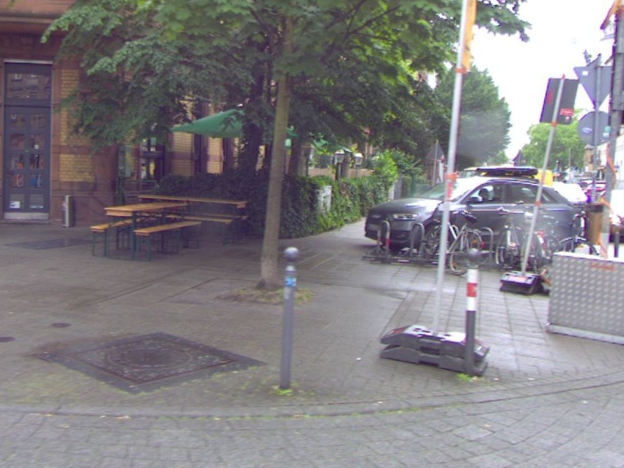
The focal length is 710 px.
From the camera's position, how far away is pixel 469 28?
237 inches

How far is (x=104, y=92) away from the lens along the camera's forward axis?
44.6 ft

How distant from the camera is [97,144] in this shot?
15.6 m

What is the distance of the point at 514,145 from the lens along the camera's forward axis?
50134 millimetres

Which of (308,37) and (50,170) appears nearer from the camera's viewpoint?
(308,37)

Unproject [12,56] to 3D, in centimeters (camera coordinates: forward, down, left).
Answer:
(1492, -383, 669)

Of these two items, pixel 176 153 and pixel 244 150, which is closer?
pixel 244 150

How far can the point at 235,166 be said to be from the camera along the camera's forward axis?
605 inches

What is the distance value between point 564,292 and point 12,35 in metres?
12.3

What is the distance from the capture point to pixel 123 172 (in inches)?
637

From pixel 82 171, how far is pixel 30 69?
2543 millimetres

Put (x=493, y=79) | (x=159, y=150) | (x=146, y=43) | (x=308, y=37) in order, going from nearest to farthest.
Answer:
1. (x=308, y=37)
2. (x=146, y=43)
3. (x=159, y=150)
4. (x=493, y=79)

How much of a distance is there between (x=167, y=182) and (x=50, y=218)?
2.81 metres

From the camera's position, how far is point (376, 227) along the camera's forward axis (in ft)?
47.6

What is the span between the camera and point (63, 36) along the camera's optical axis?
1222cm

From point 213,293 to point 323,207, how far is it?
9896mm

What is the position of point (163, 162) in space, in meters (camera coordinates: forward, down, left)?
(18.97, -1.87, 4.04)

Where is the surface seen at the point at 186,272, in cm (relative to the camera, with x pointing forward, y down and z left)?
(960, 51, 172)

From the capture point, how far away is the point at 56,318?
259 inches

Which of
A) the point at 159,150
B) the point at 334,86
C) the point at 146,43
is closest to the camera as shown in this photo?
the point at 146,43

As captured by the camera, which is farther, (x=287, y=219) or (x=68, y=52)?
(x=287, y=219)

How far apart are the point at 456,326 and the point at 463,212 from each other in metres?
6.65

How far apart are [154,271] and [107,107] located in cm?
477
